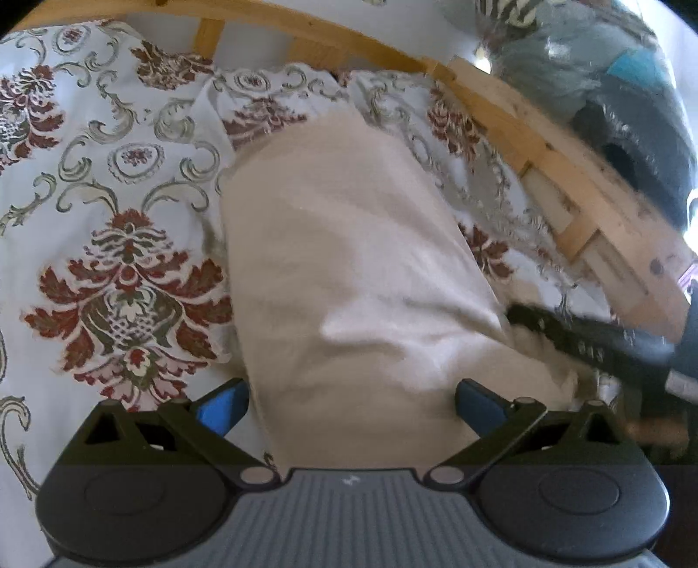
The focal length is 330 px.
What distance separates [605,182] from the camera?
16.90 inches

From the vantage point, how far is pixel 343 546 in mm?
42

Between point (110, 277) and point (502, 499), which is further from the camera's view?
point (110, 277)

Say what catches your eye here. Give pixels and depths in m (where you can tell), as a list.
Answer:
- floral cover (109, 175): 0.243 m
- large cream garment (349, 271)

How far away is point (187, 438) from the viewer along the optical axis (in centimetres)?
7.1

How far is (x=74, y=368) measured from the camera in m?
0.144

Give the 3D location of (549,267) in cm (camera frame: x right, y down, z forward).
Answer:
(26.7, -5.2, 38.7)

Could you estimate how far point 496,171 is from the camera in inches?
22.55

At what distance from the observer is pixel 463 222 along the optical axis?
1.405 feet

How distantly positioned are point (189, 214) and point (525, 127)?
2.057 ft

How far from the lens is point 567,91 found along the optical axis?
1.294 ft

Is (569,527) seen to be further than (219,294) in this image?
No

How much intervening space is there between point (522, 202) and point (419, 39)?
0.499 m

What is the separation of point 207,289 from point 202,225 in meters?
0.078

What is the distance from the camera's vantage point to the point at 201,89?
375 mm

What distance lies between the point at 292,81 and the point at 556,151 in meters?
0.507

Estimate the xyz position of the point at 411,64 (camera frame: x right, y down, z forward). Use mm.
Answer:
(136, -559, 607)
